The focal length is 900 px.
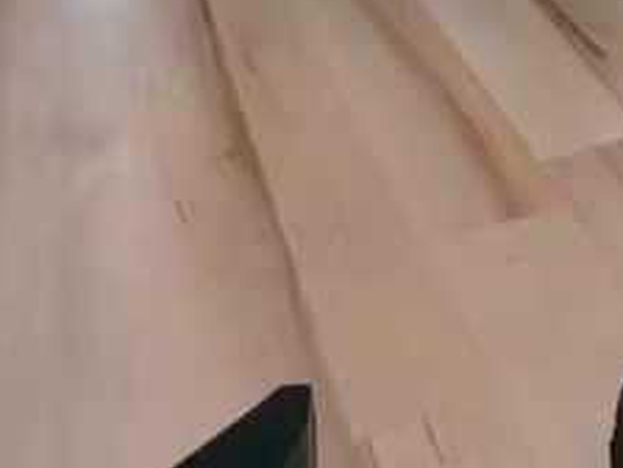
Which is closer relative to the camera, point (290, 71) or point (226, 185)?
point (226, 185)

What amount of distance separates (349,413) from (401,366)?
22mm

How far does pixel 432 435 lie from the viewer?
23.6 cm

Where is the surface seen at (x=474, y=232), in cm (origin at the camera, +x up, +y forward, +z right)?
(0.0, 29.3, 5.4)

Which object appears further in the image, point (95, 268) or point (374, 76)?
point (374, 76)

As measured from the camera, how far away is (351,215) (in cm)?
30.8

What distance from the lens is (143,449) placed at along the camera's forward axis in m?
0.25

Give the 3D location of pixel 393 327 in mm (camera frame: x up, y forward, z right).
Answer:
(-28, 267, 25)

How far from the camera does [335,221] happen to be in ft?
1.01

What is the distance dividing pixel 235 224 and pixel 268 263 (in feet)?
0.08

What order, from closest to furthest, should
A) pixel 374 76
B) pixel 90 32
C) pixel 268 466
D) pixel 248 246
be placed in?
pixel 268 466, pixel 248 246, pixel 374 76, pixel 90 32

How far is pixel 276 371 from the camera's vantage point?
0.26 m

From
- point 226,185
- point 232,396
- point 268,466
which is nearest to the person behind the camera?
point 268,466

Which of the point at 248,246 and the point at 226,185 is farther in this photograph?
the point at 226,185

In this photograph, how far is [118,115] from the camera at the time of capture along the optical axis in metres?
0.38

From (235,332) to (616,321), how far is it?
0.371 ft

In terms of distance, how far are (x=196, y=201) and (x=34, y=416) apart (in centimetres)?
9.7

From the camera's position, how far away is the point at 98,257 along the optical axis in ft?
1.02

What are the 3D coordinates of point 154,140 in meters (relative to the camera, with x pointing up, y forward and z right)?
(0.036, 0.357, -0.060)

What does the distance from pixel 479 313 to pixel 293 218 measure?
0.255ft

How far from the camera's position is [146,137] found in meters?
0.36

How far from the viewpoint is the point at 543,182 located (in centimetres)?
30.5
